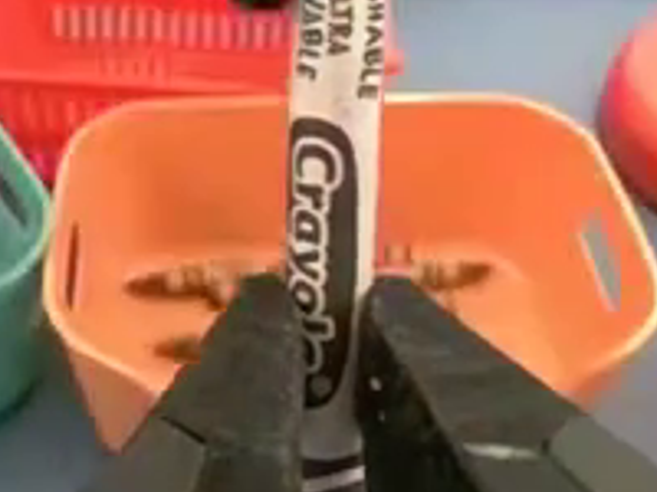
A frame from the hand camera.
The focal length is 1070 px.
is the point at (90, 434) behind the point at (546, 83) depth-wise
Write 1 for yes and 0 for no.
0
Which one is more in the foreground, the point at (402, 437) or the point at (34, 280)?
The point at (402, 437)
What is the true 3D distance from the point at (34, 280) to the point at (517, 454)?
About 217 millimeters
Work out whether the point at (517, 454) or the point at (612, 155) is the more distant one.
The point at (612, 155)
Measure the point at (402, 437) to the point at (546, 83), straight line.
About 381 millimeters
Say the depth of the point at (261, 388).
About 81 millimeters
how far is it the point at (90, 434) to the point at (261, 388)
About 235 millimeters
